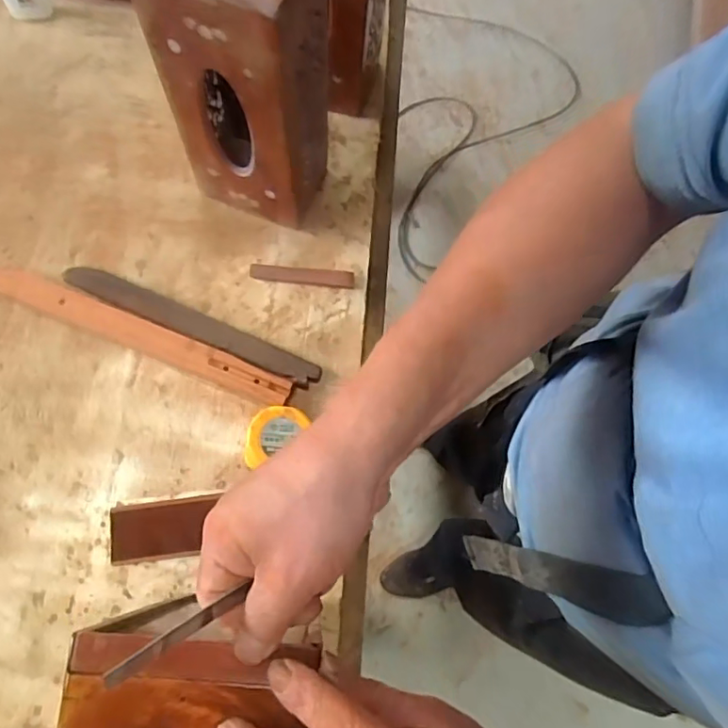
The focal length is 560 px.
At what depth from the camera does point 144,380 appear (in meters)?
0.575

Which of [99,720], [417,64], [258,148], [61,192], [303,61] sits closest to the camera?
[99,720]

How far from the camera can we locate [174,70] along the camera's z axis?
1.555 feet

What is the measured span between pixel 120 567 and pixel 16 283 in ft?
1.029

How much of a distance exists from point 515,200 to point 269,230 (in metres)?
0.394

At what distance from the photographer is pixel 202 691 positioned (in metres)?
0.256

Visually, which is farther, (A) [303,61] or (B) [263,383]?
(B) [263,383]

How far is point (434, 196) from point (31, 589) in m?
1.371

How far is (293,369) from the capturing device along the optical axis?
579 mm

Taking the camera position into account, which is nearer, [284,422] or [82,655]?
[82,655]

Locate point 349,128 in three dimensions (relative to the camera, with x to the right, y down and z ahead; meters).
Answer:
(-0.020, -0.281, 0.694)

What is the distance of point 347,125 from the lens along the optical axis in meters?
0.694

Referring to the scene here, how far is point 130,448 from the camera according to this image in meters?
0.548

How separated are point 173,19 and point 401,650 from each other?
1.182 metres

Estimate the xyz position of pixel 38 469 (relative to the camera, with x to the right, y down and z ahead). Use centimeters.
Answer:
(-32.6, 10.6, 53.6)

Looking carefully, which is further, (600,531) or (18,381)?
(18,381)

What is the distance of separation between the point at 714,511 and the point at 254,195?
0.513 meters

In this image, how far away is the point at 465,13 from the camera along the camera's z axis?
179.9 centimetres

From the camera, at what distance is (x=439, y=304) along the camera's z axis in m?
0.284

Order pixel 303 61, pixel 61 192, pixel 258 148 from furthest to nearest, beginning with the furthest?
pixel 61 192, pixel 258 148, pixel 303 61

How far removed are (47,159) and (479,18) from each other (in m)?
1.585

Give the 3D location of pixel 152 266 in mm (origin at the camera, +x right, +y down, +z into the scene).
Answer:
(-238, -107, 620)

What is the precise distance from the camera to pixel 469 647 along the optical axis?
1206mm
